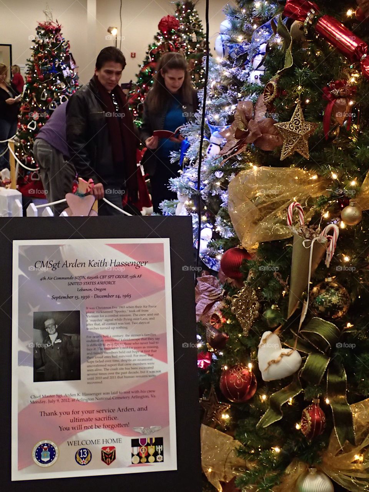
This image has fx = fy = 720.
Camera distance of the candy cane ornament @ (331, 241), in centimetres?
about 140.2 centimetres
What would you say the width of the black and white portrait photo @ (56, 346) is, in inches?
about 3.4 inches
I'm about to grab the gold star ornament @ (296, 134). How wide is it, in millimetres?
about 107 millimetres
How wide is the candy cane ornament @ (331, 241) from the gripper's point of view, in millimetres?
about 34 millimetres
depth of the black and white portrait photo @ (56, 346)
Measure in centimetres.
about 132.1 centimetres
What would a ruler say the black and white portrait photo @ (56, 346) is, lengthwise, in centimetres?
about 12.7 centimetres
